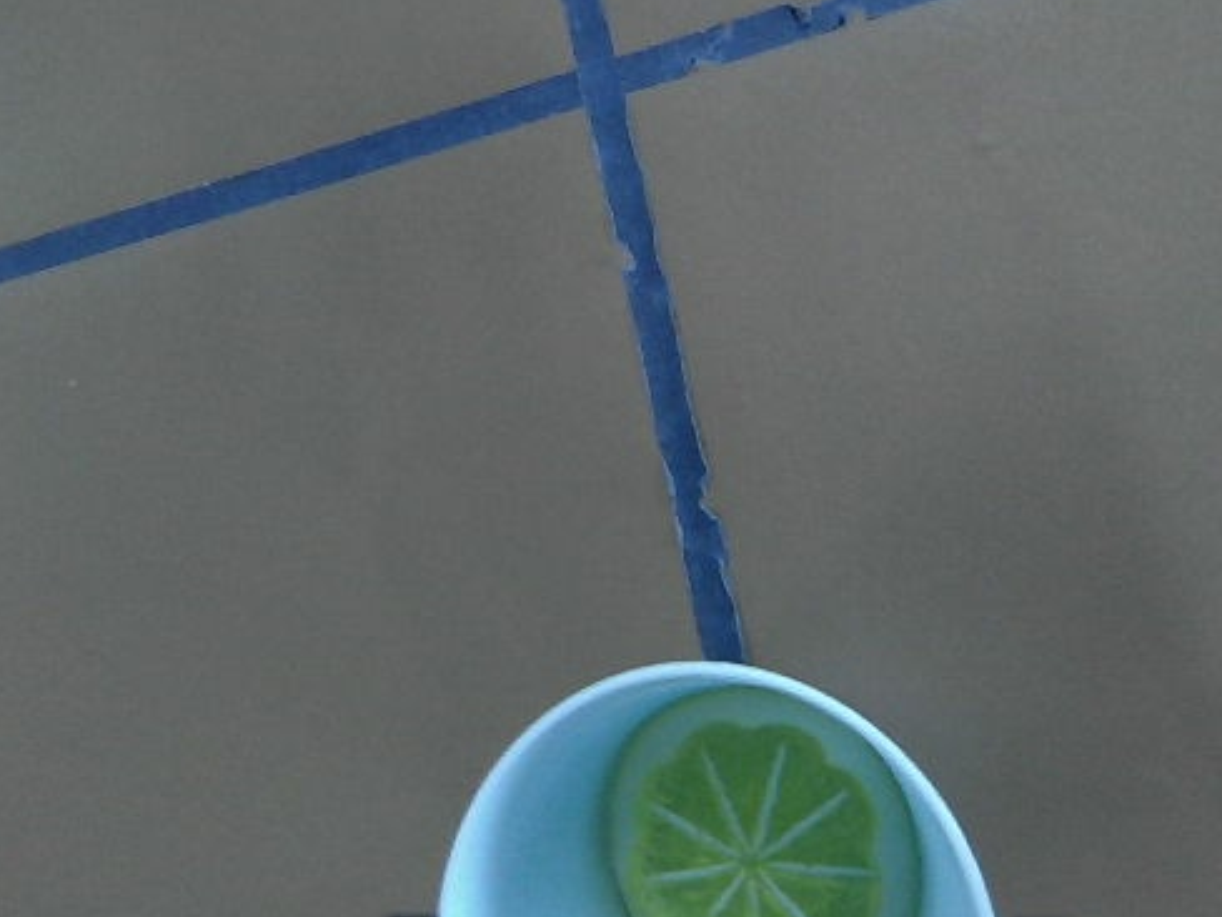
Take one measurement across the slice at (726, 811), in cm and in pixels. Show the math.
True size ≈ 5.7 cm
Edge pixels: (612, 811), (907, 811)
Size in pixels = 907 - 612 = 295 px
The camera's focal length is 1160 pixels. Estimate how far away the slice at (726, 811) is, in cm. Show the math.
Depth = focal length * true size / size in pixels = 1160 * 5.7 / 295 = 22.4 cm
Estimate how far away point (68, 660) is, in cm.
28.1
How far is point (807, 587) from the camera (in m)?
0.244
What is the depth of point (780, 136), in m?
0.265
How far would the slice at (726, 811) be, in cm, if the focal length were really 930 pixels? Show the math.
Depth = focal length * true size / size in pixels = 930 * 5.7 / 295 = 18.0 cm
